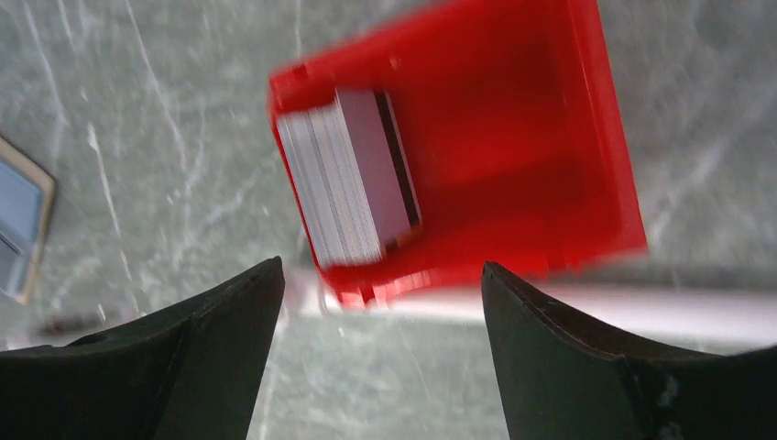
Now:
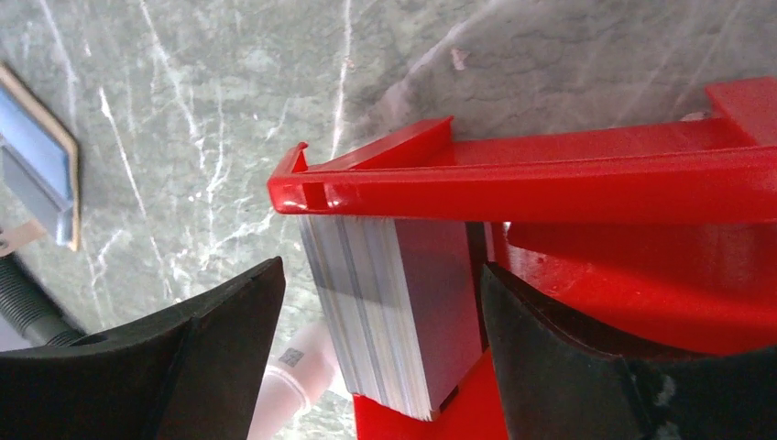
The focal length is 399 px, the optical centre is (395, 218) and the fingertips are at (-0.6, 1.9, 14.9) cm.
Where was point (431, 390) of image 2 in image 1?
[377, 223]
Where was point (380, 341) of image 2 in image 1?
[339, 197]
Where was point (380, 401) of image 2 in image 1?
[345, 259]
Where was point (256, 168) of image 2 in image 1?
[230, 153]
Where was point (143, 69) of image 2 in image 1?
[136, 98]
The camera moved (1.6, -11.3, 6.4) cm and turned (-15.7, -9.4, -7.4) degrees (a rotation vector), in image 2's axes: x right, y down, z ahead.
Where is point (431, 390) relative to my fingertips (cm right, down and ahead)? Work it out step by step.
Match in image 1: (377, 223)
Lens distortion: small
With the camera's turn undone = (377, 223) rotated by (15.7, 9.4, 7.4) degrees = (450, 113)
Disparity in y = 113 - 390 = -277 px
Pixels from centre = 113 - 218 = -105 px
Depth = (focal length × move down - pixels from centre × move ahead) / disparity = (399 × (-11.3) - (-105) × 6.4) / (-277) = (-4508.7 - (-672)) / (-277) = -3836.7 / (-277) = 13.9 cm
Right of the camera = (x - centre x) × depth / focal length = (431 - 395) × 13.9 / 399 = 1.3 cm
Down from the camera = (y - centre y) × depth / focal length = (390 - 218) × 13.9 / 399 = 6.0 cm
From the fingertips = (right, down, depth) - fingertips = (1.3, 6.0, 13.9) - (-0.6, 1.9, 14.9) = (1.9, 4.1, -1.0) cm
Would closing now pinch that exact spot? no
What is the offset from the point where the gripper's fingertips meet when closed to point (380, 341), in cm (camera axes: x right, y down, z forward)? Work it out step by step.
Match in image 1: (339, 197)
Lens distortion: small
With the camera's turn undone = (339, 197) rotated by (15.7, 9.4, 7.4) degrees = (414, 80)
Disparity in y = 80 - 341 = -261 px
Pixels from centre = 80 - 218 = -138 px
Depth = (focal length × move down - pixels from centre × move ahead) / disparity = (399 × (-11.3) - (-138) × 6.4) / (-261) = (-4508.7 - (-883.2)) / (-261) = -3625.5 / (-261) = 13.9 cm
Right of the camera = (x - centre x) × depth / focal length = (380 - 395) × 13.9 / 399 = -0.5 cm
Down from the camera = (y - centre y) × depth / focal length = (341 - 218) × 13.9 / 399 = 4.3 cm
From the fingertips = (right, down, depth) - fingertips = (-0.5, 4.3, 13.9) - (-0.6, 1.9, 14.9) = (0.1, 2.4, -1.0) cm
Would closing now pinch that exact spot? maybe
